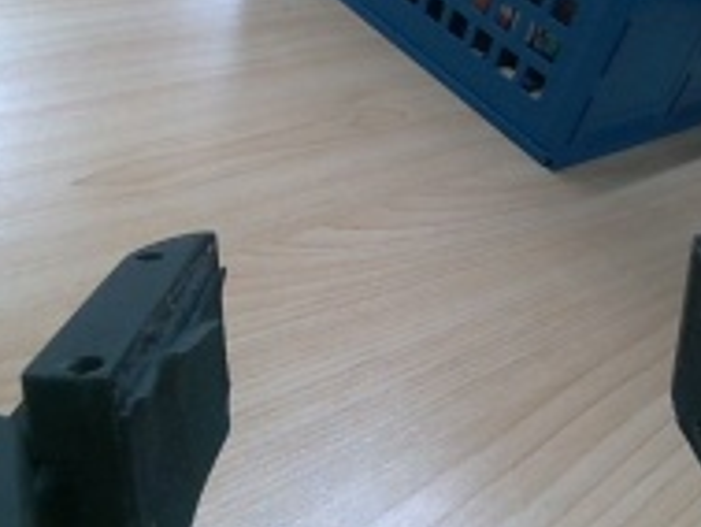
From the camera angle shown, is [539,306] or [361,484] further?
[539,306]

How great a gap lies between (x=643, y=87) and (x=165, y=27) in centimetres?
22.1

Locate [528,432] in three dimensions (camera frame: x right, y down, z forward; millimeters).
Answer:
(56, 53, 248)

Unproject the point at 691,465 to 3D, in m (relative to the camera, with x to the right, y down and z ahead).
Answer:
(0.111, 0.066, 0.252)

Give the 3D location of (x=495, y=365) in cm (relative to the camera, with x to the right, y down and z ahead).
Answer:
(4.9, 3.4, 26.6)

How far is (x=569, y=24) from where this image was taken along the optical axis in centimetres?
34.1

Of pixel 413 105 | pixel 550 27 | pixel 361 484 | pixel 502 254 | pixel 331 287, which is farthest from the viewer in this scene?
pixel 413 105

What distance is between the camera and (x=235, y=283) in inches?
10.52

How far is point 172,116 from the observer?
12.94 inches

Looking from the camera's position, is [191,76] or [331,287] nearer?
[331,287]

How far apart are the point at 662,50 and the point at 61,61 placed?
0.844ft

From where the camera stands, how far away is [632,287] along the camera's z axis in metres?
0.316

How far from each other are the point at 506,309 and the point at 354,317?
0.193 feet

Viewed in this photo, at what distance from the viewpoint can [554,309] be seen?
29.5cm

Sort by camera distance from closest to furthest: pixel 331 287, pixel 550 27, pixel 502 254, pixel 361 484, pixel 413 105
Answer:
1. pixel 361 484
2. pixel 331 287
3. pixel 502 254
4. pixel 550 27
5. pixel 413 105

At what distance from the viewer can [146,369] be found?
79 millimetres

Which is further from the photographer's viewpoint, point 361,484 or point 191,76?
point 191,76

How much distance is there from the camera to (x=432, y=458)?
233 mm

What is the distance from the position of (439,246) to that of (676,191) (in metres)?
0.148

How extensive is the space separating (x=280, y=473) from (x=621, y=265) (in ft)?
0.586

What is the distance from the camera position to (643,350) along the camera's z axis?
289 mm

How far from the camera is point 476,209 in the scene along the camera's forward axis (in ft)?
1.082

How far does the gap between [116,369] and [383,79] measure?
33.5cm
